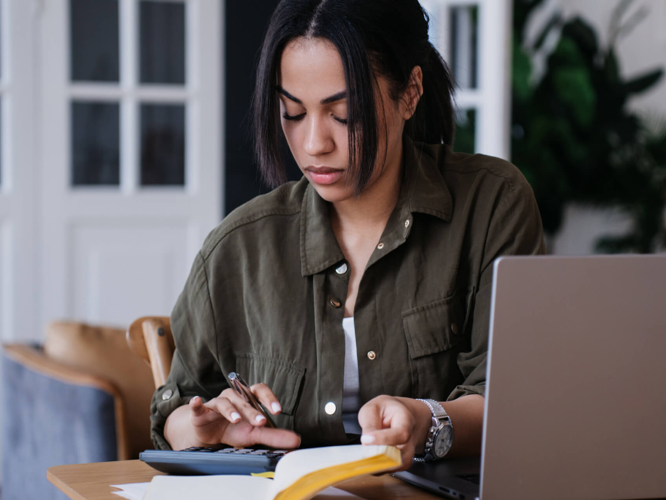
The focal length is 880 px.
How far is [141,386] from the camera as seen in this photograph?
2.16 m

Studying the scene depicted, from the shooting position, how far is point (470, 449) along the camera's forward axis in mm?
1034

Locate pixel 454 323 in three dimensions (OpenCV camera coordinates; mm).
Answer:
(174, 105, 1260)

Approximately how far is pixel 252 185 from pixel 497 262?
3208 millimetres

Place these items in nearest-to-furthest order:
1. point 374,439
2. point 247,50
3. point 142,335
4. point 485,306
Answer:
1. point 374,439
2. point 485,306
3. point 142,335
4. point 247,50

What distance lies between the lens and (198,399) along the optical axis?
982mm

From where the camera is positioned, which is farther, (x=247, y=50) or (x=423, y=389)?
(x=247, y=50)

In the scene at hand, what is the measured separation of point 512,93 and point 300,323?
3.40 m

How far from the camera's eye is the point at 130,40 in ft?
11.3

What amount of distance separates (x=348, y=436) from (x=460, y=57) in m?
2.68

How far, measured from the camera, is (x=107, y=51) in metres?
3.44

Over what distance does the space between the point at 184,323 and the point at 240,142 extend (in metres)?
2.63

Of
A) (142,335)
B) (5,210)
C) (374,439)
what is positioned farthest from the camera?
(5,210)

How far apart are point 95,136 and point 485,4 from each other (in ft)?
5.34

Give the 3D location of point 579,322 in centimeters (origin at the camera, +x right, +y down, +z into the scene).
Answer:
(22, 6, 78)

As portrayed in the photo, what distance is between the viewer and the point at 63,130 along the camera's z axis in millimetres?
3343

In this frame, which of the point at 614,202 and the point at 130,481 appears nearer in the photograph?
the point at 130,481

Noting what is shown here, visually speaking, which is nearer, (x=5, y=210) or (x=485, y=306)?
(x=485, y=306)

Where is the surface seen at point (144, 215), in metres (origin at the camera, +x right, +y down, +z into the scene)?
(-0.74, -0.14, 3.48)

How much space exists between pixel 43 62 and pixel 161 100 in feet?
1.51

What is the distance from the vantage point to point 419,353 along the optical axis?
1.25 metres

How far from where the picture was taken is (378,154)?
4.16ft

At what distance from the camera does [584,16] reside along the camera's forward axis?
4848 millimetres
